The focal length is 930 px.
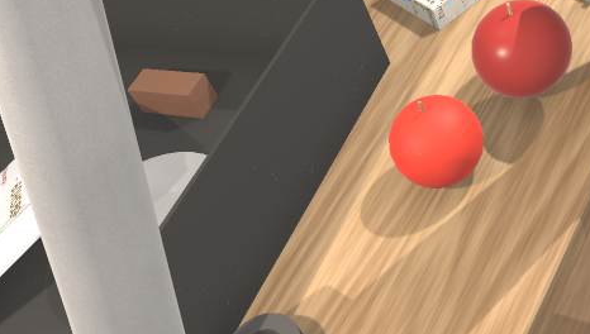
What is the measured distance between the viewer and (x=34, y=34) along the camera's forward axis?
326 millimetres

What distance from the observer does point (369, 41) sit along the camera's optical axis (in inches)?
31.51

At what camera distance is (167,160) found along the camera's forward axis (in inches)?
32.92

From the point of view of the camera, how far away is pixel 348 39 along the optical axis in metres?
0.774

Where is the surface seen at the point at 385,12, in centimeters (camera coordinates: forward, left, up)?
(88.8, -8.7, 15.0)

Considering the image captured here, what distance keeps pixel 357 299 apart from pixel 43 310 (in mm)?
279

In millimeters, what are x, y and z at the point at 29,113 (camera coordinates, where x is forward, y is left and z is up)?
(343, 95, 20)

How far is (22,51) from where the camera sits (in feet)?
1.082

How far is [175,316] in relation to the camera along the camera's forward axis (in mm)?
420

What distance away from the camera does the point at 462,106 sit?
0.682 meters

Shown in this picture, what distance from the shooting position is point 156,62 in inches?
38.43
